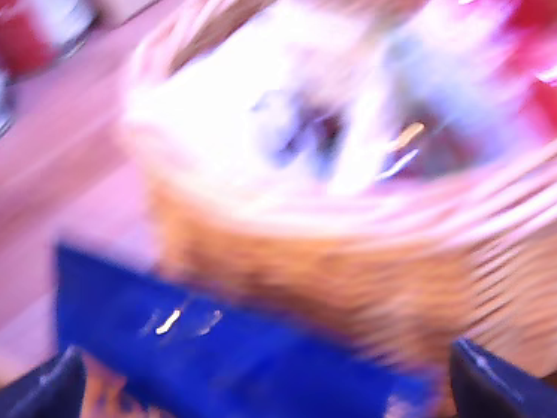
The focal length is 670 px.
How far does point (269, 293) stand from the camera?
0.196 m

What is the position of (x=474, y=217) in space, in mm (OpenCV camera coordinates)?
(47, 2, 164)

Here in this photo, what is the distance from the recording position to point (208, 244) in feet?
0.655

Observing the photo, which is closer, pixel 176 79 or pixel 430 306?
pixel 430 306

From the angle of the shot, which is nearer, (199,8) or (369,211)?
(369,211)

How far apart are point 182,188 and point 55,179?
0.241 meters

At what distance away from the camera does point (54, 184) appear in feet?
1.313

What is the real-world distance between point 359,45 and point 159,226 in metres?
0.095

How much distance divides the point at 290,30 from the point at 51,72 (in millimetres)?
286

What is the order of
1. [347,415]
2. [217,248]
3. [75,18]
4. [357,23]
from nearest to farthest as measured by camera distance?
1. [347,415]
2. [217,248]
3. [357,23]
4. [75,18]

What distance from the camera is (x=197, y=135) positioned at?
0.681 ft

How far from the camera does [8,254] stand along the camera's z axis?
1.205 ft

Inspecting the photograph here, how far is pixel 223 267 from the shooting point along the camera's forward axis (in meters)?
0.202

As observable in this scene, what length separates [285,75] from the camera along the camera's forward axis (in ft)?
0.801

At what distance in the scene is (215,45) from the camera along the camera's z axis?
0.850 ft

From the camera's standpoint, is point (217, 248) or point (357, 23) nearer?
point (217, 248)

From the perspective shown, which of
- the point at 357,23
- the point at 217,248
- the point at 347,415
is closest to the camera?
the point at 347,415

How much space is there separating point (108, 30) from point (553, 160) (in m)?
0.416

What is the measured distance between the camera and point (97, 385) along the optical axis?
0.575ft

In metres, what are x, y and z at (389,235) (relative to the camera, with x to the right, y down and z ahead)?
(0.026, 0.006, 0.164)

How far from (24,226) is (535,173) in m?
0.297

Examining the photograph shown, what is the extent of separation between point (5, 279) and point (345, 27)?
0.224 m

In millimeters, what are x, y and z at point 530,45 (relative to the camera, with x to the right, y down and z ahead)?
(95, -62, 264)
